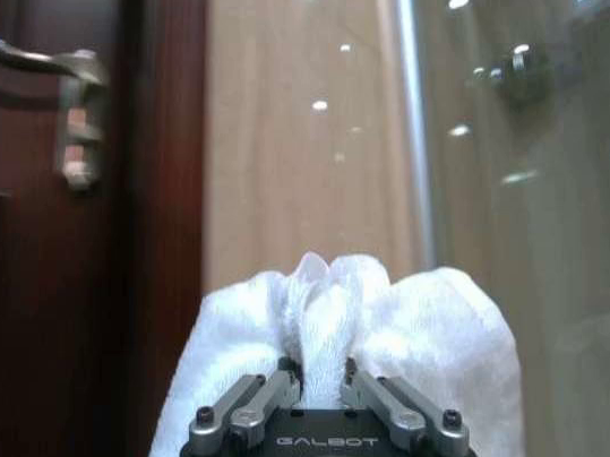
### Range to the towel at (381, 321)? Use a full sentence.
From the lens, the towel at (381, 321) is about 0.239 m away.

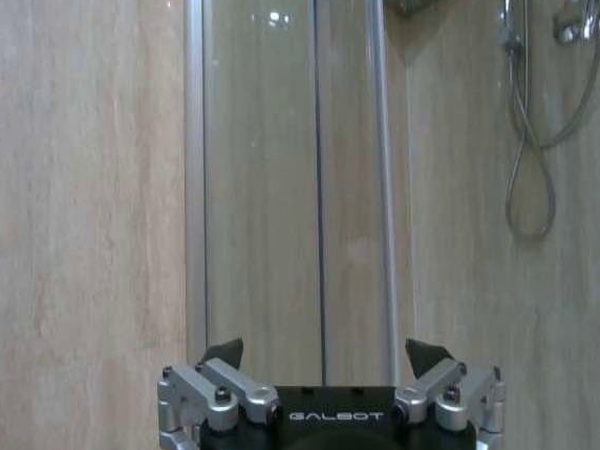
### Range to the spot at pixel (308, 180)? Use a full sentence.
From the lens, the spot at pixel (308, 180) is about 0.474 m away.

